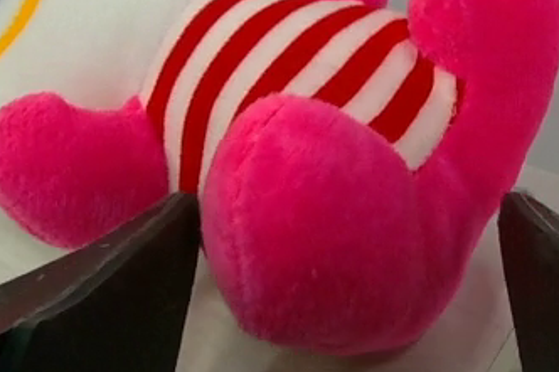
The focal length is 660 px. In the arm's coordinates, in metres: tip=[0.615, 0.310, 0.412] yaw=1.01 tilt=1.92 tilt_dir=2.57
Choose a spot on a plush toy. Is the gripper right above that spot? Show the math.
Plush toy: pixel (127, 46)
Going straight down, the gripper lands at: (348, 207)
Gap right in the image ~ -0.050 m
Gap up in the image ~ 0.019 m
Image right, in the arm's axes = (cos(yaw), sin(yaw)) = (cos(1.01), sin(1.01)) = (0.532, 0.847)
Image up, in the arm's axes = (-sin(yaw), cos(yaw)) = (-0.847, 0.532)
Move = gap right * image right + gap up * image up = -0.050 * (0.532, 0.847) + 0.019 * (-0.847, 0.532) = (-0.043, -0.032) m
Goal = tip + move = (0.615, 0.310) + (-0.043, -0.032) = (0.572, 0.278) m
Distance to move = sqrt((-0.043)**2 + (-0.032)**2) = 0.054 m
Lined up (within 0.02 m)? 0.054 >= 0.02, so no
